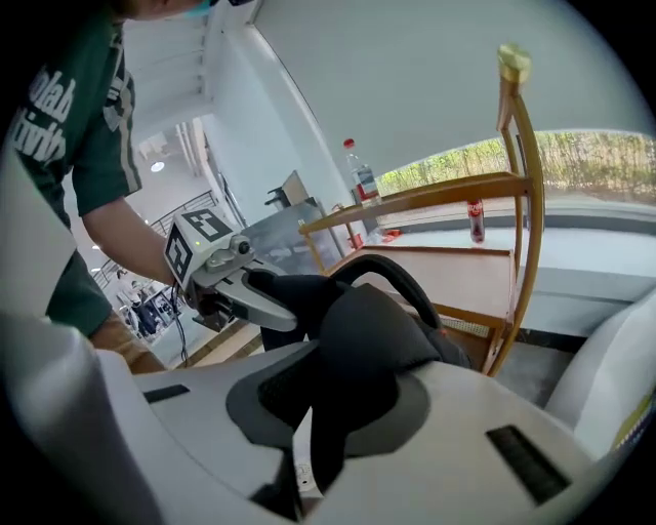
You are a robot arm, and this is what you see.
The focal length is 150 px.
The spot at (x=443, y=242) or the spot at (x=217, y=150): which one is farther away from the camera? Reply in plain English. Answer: Farther: the spot at (x=217, y=150)
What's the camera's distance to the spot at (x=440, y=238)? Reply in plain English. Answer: Depth: 67.8 cm.
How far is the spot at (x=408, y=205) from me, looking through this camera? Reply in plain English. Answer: Around 25.3 cm.
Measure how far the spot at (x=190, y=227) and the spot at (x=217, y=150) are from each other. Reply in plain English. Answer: The distance is about 340.2 cm.
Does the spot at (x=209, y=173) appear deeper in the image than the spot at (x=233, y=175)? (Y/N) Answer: Y.
